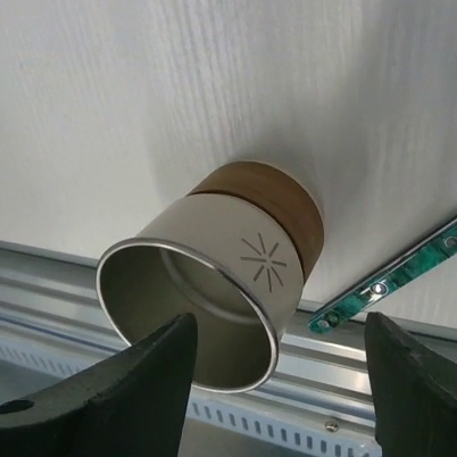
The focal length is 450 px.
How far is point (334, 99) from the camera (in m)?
0.183
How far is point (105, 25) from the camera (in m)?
0.199
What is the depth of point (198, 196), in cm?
18.3
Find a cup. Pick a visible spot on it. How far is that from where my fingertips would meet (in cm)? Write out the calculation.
Where the fingertips would meet: at (279, 315), depth ≈ 14.9 cm
Cup: at (229, 256), depth ≈ 15.4 cm
Ahead = object depth − fingertip depth = 15.4 − 14.9 = 0.5 cm
Right of the fingertips ≈ -1.8 cm
Down from the fingertips ≈ -2.0 cm
Total distance = √(ahead² + right² + down²) = √(0.5² + (-1.8)² + (-2.0)²) = 2.7 cm
